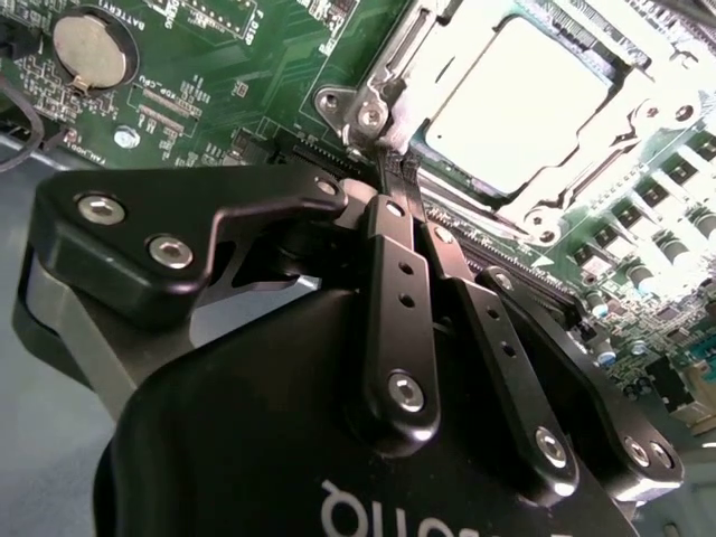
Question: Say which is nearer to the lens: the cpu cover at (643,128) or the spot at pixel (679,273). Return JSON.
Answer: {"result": "cpu cover at (643,128)"}

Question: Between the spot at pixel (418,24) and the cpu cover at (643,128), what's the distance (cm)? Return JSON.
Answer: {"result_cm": 7.6}

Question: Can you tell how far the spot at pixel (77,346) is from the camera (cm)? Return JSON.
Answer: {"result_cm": 7.4}

